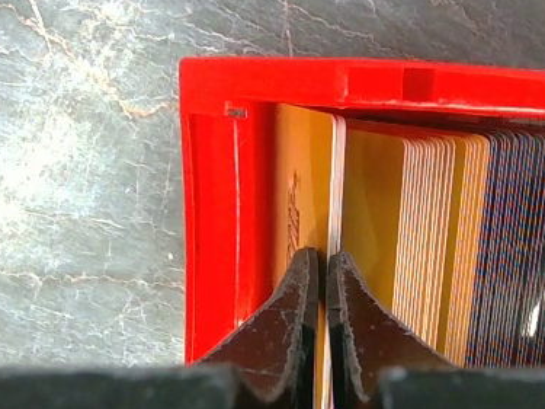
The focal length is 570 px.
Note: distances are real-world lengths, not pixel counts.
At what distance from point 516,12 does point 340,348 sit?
0.510 feet

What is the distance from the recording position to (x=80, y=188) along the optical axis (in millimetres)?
202

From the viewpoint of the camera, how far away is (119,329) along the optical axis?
214 millimetres

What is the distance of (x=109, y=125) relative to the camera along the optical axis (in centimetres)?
19.7

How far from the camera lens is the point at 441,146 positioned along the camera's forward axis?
0.140 m

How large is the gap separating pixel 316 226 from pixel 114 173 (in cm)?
8.9

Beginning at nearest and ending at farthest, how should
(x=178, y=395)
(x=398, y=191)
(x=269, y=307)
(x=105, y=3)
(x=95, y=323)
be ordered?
(x=178, y=395), (x=269, y=307), (x=398, y=191), (x=105, y=3), (x=95, y=323)

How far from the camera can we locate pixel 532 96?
0.374 feet

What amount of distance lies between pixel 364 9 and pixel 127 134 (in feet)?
0.297

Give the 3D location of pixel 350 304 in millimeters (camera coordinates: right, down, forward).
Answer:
(15, 18, 104)

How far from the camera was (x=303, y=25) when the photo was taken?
190 millimetres

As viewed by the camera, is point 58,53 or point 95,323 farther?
point 95,323

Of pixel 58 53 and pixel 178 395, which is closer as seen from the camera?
pixel 178 395

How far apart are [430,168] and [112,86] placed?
0.363 ft

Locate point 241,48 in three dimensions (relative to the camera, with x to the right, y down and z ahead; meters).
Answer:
(-0.010, -0.052, 0.191)

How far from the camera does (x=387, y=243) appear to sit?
0.487ft

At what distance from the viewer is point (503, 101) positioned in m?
0.114

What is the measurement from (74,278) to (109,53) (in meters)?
0.080

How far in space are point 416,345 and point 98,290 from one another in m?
0.151

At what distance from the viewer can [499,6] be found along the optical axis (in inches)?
7.46

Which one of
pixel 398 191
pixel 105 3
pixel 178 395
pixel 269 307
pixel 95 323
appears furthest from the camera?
pixel 95 323

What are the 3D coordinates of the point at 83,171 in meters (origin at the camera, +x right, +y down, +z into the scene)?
(-0.064, -0.011, 0.200)

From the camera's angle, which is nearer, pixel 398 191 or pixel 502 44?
pixel 398 191
